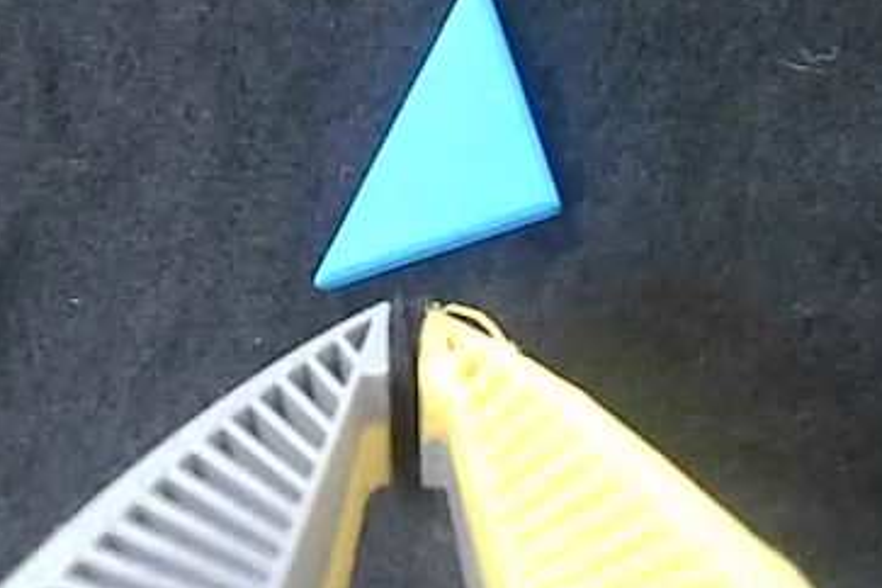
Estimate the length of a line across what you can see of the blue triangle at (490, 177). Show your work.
Real span ≈ 2.4 cm
Endpoints: (393, 127), (557, 212)
Apparent span = √((557 - 393)² + (212 - 127)²) = 185 px
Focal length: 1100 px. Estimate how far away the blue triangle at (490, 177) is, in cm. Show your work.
Depth = focal length · real span / apparent span = 1100 · 2.4 / 185 = 14.3 cm
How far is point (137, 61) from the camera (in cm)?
16.0
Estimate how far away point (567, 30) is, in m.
0.150
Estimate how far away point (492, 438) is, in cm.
10.9
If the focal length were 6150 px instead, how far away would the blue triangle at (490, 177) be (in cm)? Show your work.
Depth = focal length · real span / apparent span = 6150 · 2.4 / 185 = 79.8 cm
